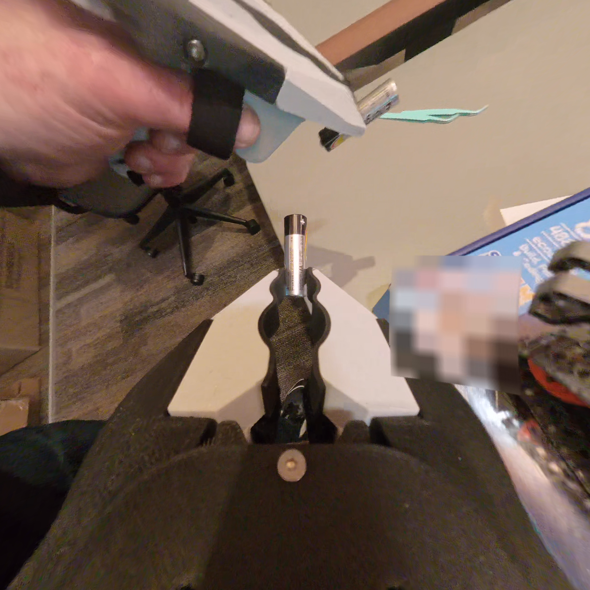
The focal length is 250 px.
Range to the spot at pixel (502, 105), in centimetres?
Around 31 cm.
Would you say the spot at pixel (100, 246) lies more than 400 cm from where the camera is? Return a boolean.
false
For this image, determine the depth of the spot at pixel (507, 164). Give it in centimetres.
Depth: 28 cm.
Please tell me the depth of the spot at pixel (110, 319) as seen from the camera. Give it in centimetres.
138 cm from the camera.
